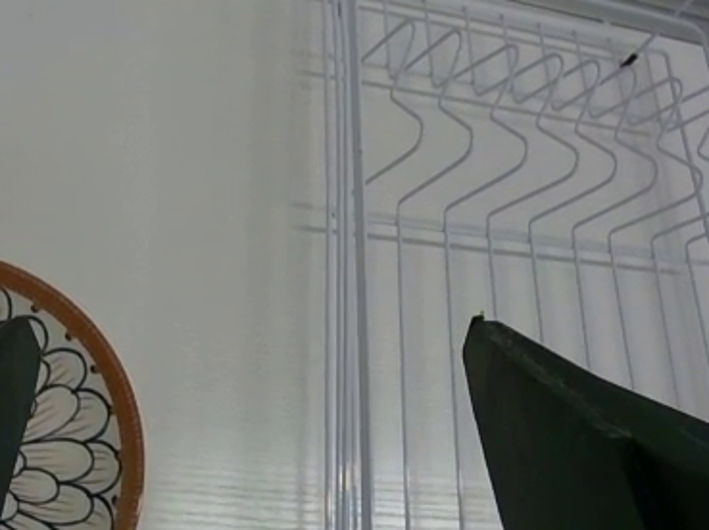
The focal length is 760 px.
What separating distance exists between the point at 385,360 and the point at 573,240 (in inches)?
6.57

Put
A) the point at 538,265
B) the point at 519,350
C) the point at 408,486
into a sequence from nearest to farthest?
the point at 519,350 < the point at 408,486 < the point at 538,265

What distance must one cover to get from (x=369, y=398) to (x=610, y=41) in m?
0.363

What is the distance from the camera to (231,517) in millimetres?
380

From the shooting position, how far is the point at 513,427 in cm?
12.2

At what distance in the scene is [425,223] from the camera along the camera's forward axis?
1.587 feet

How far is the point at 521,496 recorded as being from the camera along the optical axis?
4.66 inches

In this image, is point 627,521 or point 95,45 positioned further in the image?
point 95,45

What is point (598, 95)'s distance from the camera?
1.900 ft

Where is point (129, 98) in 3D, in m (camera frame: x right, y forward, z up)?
(-0.135, 0.438, 0.100)

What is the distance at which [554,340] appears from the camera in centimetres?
48.7

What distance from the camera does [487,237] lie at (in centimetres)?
49.4

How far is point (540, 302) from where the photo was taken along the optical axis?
1.620ft

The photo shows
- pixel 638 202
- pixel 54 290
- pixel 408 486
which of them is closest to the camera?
pixel 54 290

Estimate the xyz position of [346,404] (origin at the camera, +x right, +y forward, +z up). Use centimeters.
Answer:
(-0.5, 42.2, -7.7)

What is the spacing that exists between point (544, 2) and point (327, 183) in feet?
0.848

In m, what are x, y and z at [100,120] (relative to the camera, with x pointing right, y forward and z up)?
(-0.149, 0.426, 0.085)

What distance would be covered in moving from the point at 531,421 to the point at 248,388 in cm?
30.7

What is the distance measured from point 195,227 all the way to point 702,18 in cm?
48.7

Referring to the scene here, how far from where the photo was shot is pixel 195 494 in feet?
1.237

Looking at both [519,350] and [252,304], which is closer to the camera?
[519,350]

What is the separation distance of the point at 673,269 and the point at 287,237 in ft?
0.914

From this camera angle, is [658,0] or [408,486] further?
[658,0]
